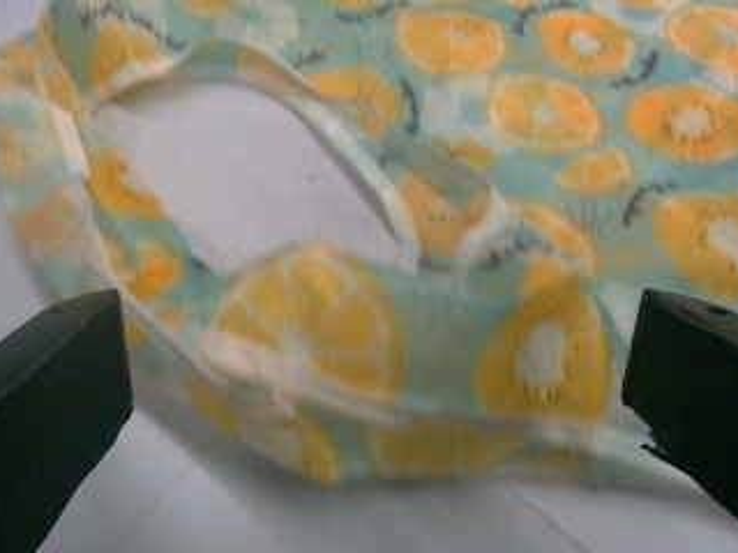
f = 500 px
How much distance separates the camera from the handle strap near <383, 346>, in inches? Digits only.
4.2
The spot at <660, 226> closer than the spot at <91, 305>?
nope
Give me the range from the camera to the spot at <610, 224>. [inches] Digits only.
7.3
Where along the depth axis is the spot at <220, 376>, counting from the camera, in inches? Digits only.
4.5
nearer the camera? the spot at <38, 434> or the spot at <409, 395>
spot at <38, 434>
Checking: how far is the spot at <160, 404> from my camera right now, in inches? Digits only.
6.2
